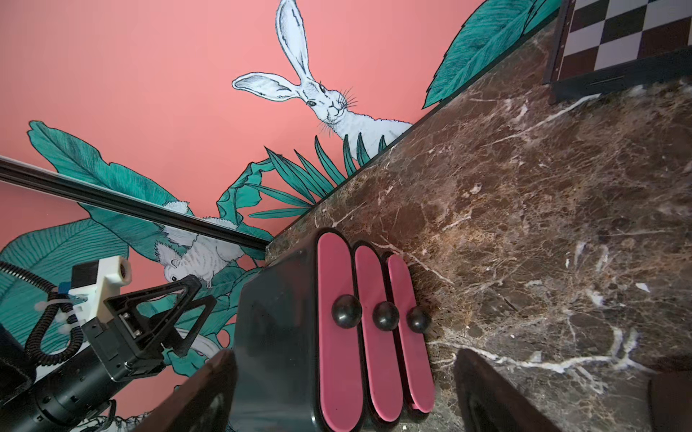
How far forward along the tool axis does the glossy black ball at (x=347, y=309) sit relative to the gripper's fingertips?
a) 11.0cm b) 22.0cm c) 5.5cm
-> a)
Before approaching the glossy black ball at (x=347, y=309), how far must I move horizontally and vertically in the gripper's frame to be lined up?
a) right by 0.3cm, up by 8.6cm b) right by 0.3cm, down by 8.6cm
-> b)
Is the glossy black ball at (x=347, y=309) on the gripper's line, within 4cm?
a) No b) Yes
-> a)
